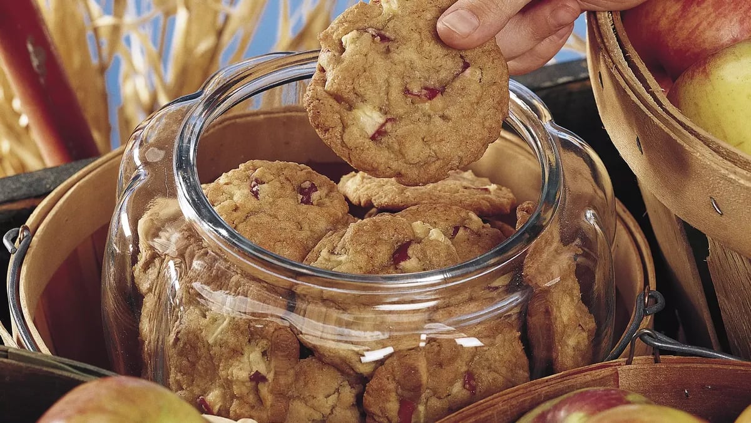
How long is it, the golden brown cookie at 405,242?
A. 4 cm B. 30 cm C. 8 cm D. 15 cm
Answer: C
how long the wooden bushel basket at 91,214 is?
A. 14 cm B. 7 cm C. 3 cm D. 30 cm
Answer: D
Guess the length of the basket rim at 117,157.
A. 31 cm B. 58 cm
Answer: A
